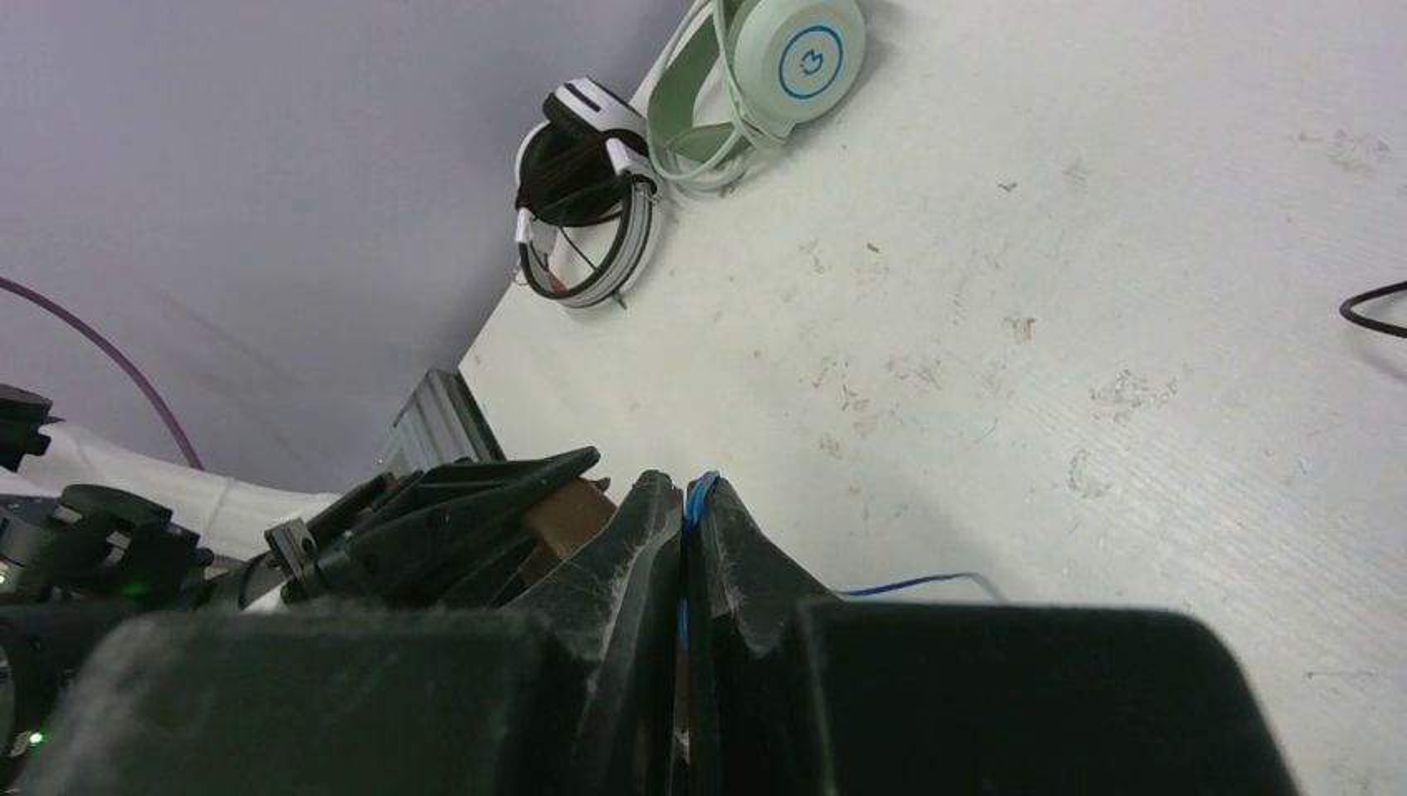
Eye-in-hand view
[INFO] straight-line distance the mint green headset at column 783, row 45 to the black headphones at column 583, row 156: 21.9 cm.
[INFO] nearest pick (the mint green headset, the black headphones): The mint green headset.
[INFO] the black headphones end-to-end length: 20.4 cm.
